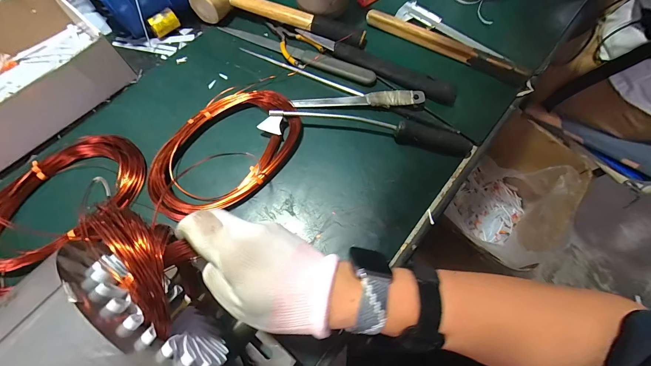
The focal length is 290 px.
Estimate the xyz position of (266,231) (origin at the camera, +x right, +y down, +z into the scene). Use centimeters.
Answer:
(-4.6, 3.8, 22.7)

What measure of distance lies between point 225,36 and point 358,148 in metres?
0.307

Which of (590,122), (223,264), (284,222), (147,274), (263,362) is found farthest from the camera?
(590,122)

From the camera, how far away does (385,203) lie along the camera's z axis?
37.0cm

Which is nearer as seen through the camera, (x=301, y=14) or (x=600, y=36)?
(x=301, y=14)

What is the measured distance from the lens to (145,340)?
6.21 inches

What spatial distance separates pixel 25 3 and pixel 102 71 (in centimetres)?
18.3

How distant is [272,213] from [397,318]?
0.659 feet

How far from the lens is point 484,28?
1.611ft

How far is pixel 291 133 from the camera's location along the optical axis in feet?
1.296

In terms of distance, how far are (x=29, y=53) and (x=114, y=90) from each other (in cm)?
16.5

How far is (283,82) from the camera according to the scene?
45.5 cm

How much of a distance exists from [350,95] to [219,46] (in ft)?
0.777

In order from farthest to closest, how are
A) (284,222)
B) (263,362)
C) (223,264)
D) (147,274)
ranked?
(284,222), (263,362), (223,264), (147,274)

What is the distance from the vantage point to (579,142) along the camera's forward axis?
0.802m

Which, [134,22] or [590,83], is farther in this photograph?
[590,83]

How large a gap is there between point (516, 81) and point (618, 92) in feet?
1.595

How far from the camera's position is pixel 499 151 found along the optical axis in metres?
0.951

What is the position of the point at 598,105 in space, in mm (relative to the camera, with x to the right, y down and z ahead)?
(675, -192, 715)

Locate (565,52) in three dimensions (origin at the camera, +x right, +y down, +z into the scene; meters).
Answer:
(0.578, -0.314, 0.696)

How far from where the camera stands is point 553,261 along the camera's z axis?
3.640 ft

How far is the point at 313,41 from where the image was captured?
47.0 centimetres

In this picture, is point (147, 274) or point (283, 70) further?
point (283, 70)
